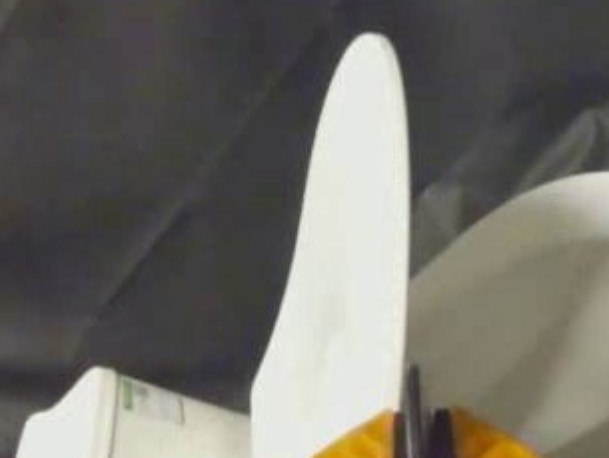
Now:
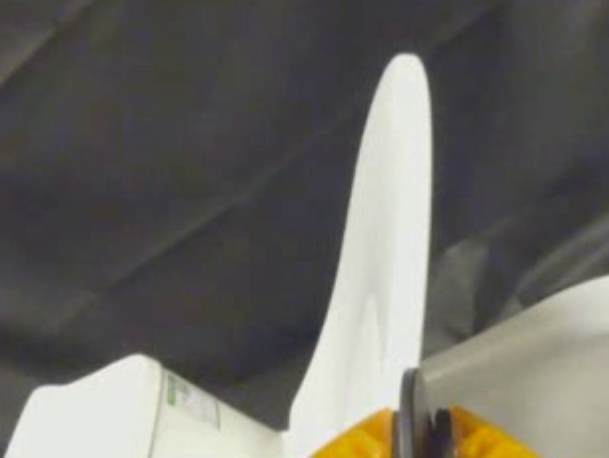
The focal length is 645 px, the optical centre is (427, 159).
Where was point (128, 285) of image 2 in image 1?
[119, 301]
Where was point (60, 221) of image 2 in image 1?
[41, 254]
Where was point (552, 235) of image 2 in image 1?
[520, 158]
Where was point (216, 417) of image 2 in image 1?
[180, 413]
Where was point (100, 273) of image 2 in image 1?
[95, 294]
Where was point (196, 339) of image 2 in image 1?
[192, 338]
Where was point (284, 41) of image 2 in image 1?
[183, 31]
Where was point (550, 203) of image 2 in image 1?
[506, 127]
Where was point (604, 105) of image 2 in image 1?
[527, 17]
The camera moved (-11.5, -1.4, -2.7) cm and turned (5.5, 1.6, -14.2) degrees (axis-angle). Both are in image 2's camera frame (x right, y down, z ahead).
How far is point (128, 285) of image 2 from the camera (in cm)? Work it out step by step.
Same point in image 1: (119, 301)
Lens distortion: too large to triangulate
Depth by eye ≈ 103.7 cm
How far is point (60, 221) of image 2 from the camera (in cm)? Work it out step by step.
Same point in image 1: (41, 254)
Lens distortion: too large to triangulate
Depth by eye ≈ 94.2 cm
